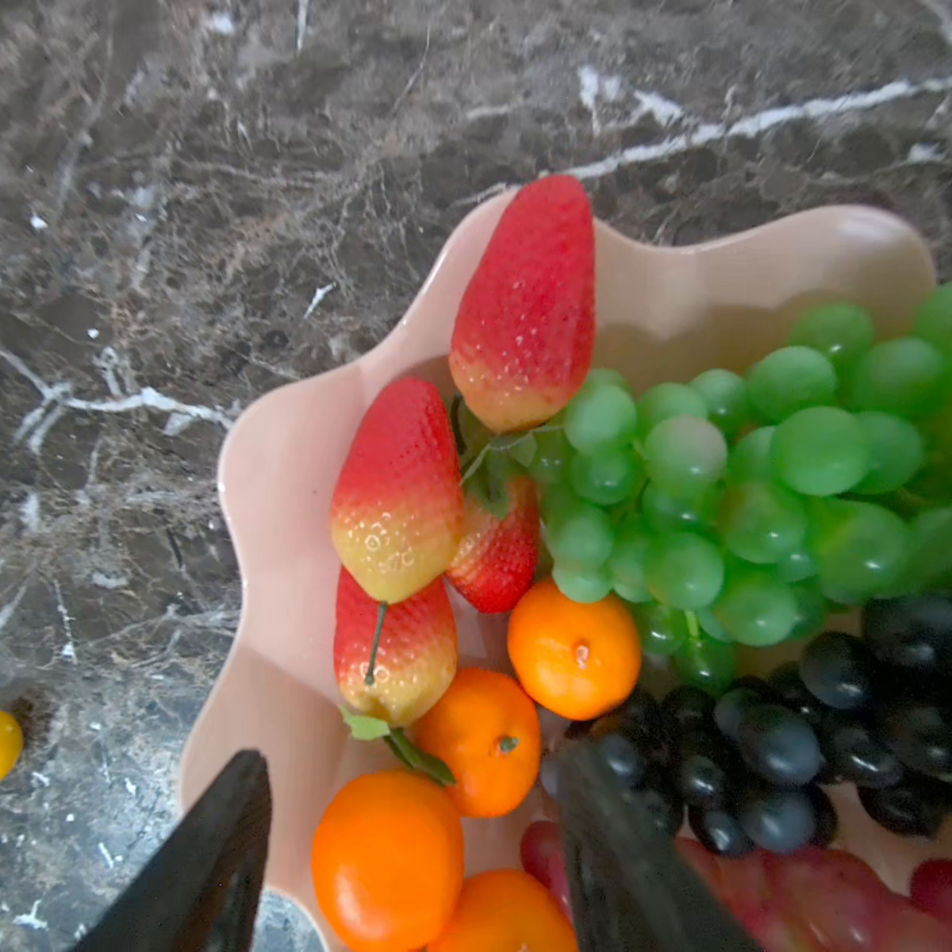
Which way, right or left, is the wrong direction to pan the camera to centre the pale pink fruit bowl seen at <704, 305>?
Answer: Left
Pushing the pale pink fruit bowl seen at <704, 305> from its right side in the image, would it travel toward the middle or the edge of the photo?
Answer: The middle
